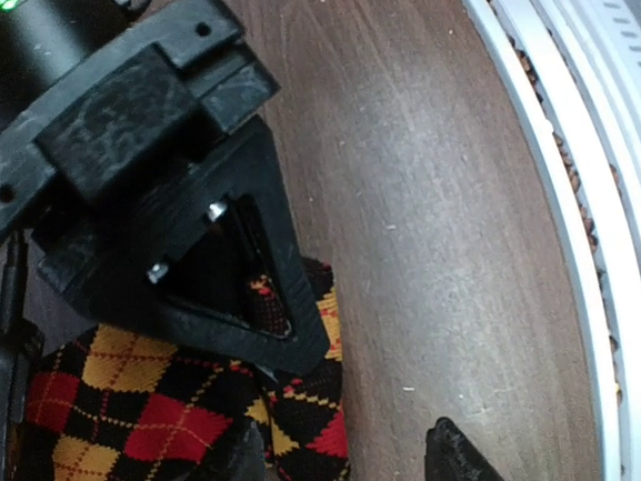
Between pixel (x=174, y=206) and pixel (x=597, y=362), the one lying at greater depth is pixel (x=597, y=362).
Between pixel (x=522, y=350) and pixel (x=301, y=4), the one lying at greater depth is pixel (x=301, y=4).
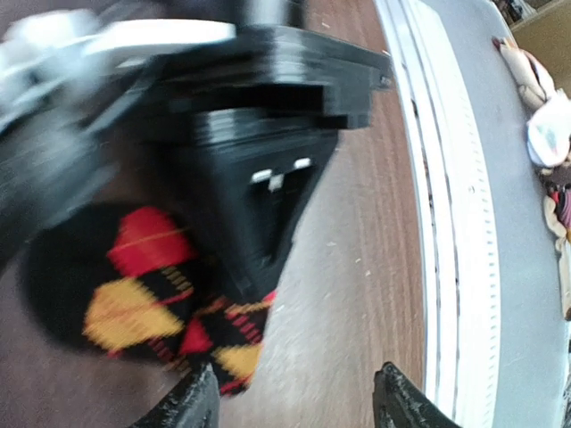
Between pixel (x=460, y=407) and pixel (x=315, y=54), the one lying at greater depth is pixel (x=460, y=407).
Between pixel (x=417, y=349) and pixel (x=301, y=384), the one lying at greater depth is pixel (x=417, y=349).
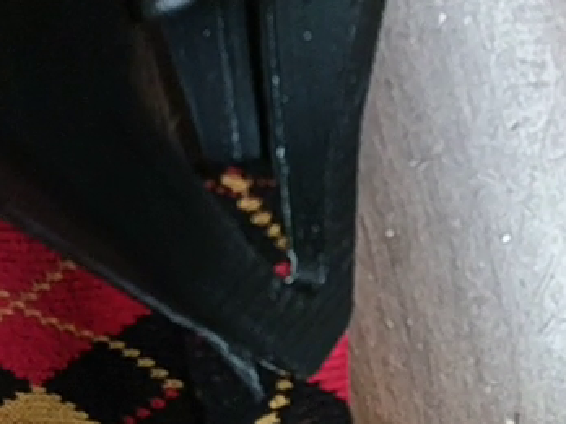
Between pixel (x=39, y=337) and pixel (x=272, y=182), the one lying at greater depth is pixel (x=39, y=337).
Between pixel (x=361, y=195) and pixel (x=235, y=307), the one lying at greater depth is pixel (x=361, y=195).
